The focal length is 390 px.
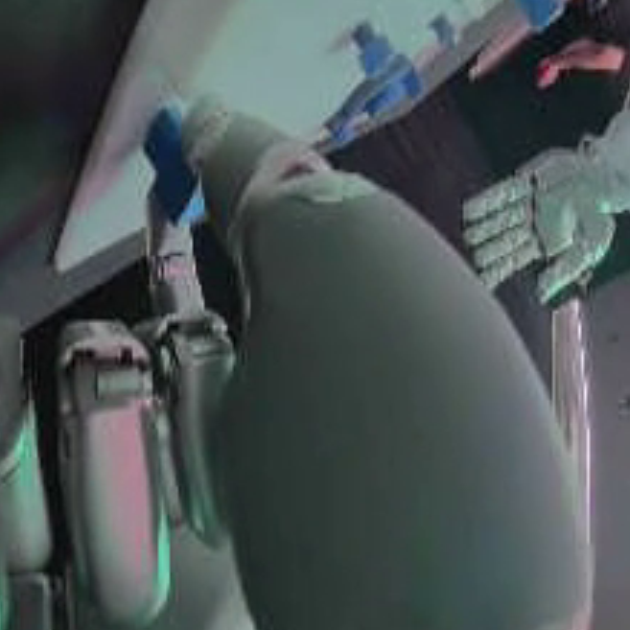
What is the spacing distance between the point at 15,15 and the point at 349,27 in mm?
109

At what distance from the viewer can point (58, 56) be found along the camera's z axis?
0.068 m

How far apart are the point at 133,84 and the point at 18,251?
85mm

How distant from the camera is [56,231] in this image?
14.0 cm

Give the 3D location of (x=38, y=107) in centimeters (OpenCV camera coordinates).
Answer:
(-6.8, -4.2, 7.6)

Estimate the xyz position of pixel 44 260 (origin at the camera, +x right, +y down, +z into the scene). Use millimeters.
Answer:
(-126, -19, 153)

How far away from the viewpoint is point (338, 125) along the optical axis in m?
0.298

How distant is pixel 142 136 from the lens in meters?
0.117

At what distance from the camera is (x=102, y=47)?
77 mm

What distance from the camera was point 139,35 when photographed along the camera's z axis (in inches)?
3.10

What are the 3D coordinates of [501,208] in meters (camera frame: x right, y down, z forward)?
(0.195, -0.085, 0.376)

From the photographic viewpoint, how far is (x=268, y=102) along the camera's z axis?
14.7cm

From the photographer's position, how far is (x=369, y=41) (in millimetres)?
124

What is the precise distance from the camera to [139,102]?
0.321ft

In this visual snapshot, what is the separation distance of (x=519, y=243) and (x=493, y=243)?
0.094 ft
